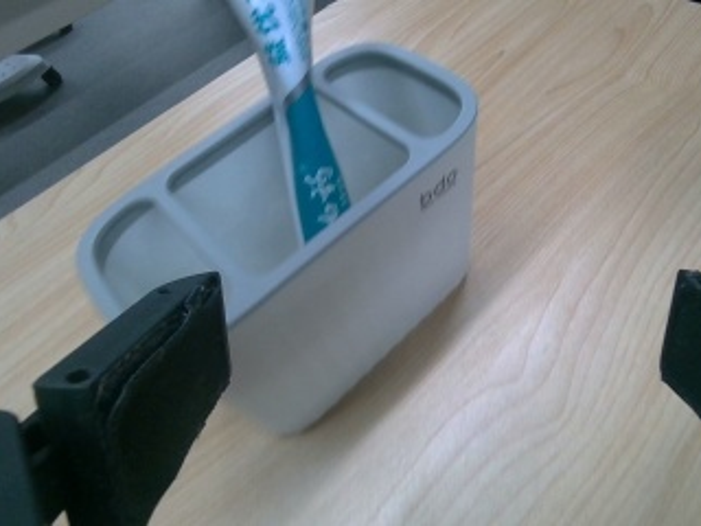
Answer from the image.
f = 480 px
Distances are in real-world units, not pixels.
Can you estimate how far pixel 380,207 is from pixel 93,25? Roughly is fine. Answer: About 211 cm apart.
Can you estimate how far pixel 47,237 is from pixel 634,303? Roughly is fine. Answer: About 37 cm apart.
Can you estimate how far pixel 452,327 is from pixel 14,64? Roughly is fine. Answer: About 178 cm apart.
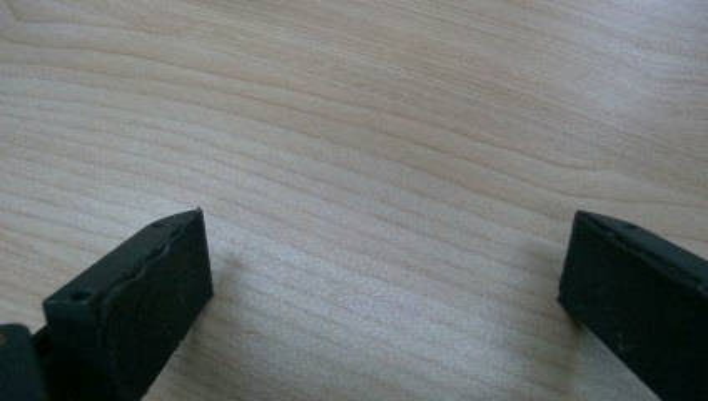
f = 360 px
Can you estimate how far pixel 381,281 is from pixel 498,50? Roughly is fine. Answer: About 10 cm apart.
Can you estimate how far pixel 396,340 is from pixel 222,216? Roughly is fine. Answer: About 6 cm apart.
Can you estimate how far pixel 281,368 is from pixel 127,177? Roughly is fine. Answer: About 7 cm apart.
